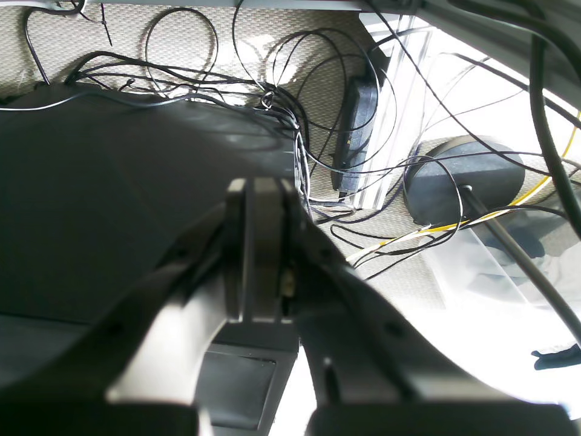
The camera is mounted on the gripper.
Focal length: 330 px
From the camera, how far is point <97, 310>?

around 240 millimetres

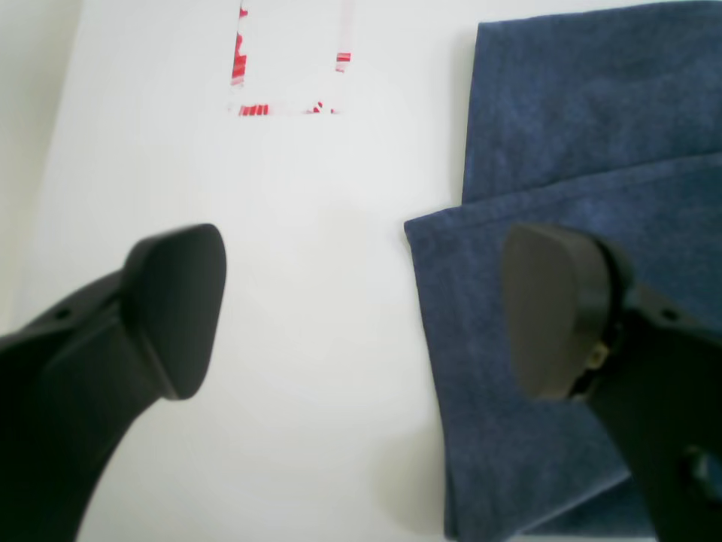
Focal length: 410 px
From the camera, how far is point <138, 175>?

around 280 millimetres

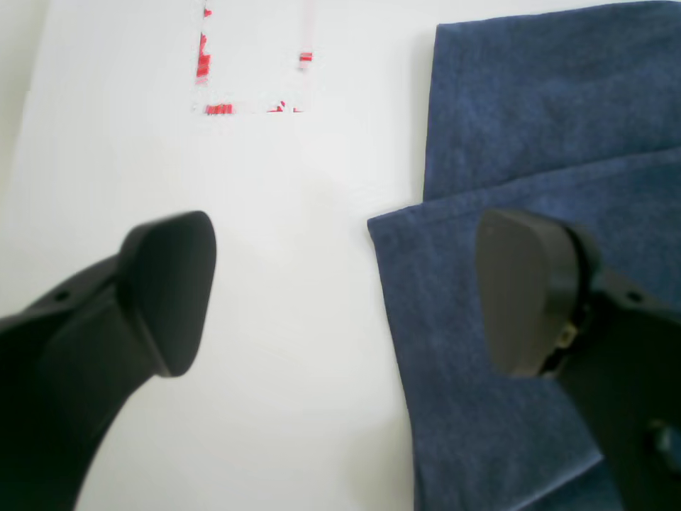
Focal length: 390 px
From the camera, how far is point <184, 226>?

around 91 millimetres

